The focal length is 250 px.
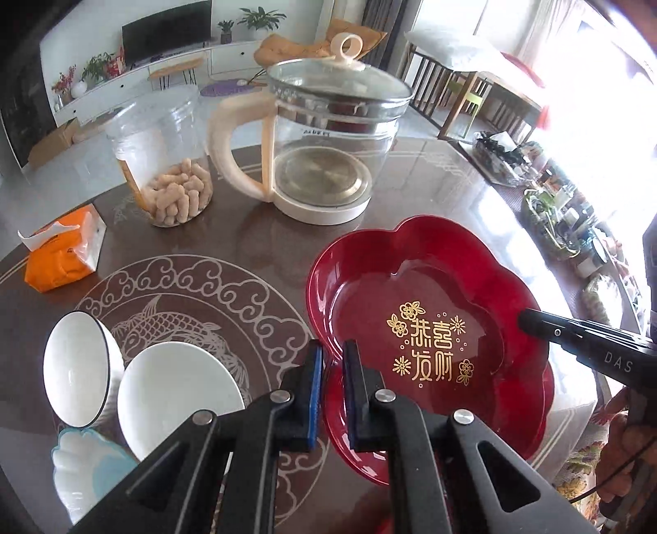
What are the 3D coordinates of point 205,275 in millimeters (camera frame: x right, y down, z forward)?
(-136, -8, 248)

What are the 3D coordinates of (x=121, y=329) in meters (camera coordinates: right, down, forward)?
(-0.227, 0.050, 0.199)

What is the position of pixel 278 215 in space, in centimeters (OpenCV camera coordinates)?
(-6.7, -8.2, 30.2)

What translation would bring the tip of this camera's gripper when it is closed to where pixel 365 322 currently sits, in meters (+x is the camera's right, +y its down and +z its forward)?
(0.022, -0.009, 0.034)

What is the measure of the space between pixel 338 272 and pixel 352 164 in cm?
14.5

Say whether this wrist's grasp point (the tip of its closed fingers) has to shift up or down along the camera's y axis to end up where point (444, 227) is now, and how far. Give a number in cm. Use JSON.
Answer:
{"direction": "up", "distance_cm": 7.6}

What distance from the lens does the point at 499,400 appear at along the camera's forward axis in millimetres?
141

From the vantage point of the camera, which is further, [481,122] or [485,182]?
[481,122]

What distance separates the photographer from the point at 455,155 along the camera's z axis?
0.48 metres

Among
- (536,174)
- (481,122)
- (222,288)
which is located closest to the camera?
(222,288)

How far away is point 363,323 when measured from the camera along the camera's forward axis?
0.537 feet

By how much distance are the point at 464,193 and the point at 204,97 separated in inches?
81.14

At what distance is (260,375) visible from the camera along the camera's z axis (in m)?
0.21

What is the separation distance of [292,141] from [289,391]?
22.5 cm

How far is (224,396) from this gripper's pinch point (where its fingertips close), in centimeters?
9.6

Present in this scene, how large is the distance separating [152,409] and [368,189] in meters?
0.33

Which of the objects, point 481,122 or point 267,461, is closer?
point 267,461

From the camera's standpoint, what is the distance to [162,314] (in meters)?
0.22

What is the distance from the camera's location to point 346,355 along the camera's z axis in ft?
0.35

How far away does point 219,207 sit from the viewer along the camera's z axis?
0.961 feet

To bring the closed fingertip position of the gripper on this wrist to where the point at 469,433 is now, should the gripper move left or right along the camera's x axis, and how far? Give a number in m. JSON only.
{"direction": "right", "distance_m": 0.040}

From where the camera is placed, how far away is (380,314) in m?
0.17

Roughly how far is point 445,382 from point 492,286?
84mm

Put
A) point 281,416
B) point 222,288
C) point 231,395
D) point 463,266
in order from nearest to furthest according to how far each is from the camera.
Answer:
point 281,416
point 231,395
point 463,266
point 222,288

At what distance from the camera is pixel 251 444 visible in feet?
0.18

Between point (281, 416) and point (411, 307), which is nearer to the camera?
point (281, 416)

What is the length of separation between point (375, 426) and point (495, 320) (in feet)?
0.52
